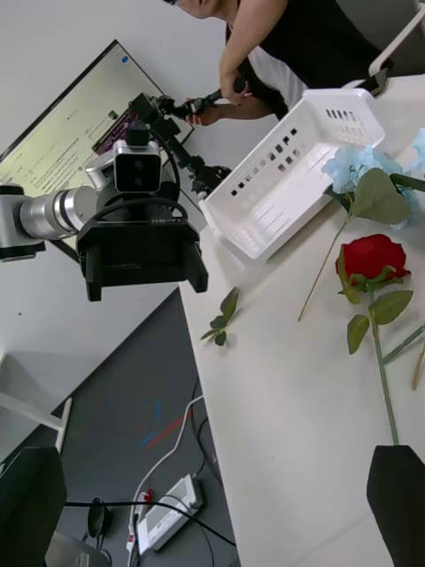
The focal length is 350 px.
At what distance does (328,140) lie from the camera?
82.1cm

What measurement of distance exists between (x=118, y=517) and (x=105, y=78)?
2.30 metres

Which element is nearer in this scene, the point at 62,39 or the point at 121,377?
the point at 62,39

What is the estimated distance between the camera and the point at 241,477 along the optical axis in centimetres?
46.3

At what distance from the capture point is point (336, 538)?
1.118ft

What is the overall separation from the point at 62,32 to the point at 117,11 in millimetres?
320

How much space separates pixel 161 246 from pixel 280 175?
24.89 inches

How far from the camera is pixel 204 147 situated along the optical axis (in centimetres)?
231.6

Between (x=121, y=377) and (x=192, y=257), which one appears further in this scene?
(x=121, y=377)

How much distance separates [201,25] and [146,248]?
223.1 cm

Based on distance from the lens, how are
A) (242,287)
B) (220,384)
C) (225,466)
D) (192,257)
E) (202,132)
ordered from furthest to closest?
(202,132)
(242,287)
(220,384)
(225,466)
(192,257)

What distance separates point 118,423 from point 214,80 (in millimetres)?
2276

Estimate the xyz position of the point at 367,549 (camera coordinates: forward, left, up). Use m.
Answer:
(0.317, -0.147, -0.244)

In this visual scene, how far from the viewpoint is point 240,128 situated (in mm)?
2322

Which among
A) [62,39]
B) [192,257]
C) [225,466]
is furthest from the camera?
[62,39]

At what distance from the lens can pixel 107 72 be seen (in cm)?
190.5

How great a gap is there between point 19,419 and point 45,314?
1.12m

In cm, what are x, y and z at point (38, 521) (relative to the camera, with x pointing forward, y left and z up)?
(8.8, 4.3, -6.1)

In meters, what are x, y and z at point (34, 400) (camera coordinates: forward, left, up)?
(3.003, 1.504, -1.003)

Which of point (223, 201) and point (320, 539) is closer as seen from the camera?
point (320, 539)

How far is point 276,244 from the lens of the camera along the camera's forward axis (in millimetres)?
681

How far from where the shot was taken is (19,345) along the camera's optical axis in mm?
2701

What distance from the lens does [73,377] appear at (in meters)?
2.99
